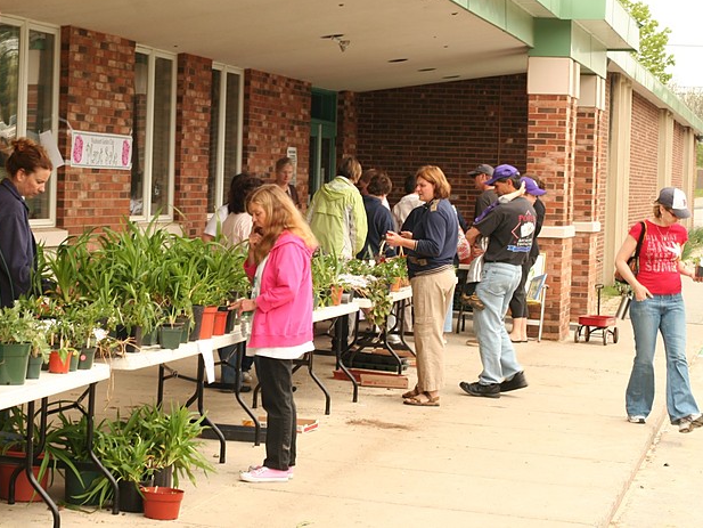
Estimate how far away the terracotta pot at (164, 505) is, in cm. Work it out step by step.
Opposite edges: (140, 492), (184, 492)
Real span ≈ 21.8 cm
Span in pixels = 184 - 140 = 44 px
Focal length ≈ 1240 px
Depth = focal length * real span / span in pixels = 1240 * 21.8 / 44 = 614.4 cm
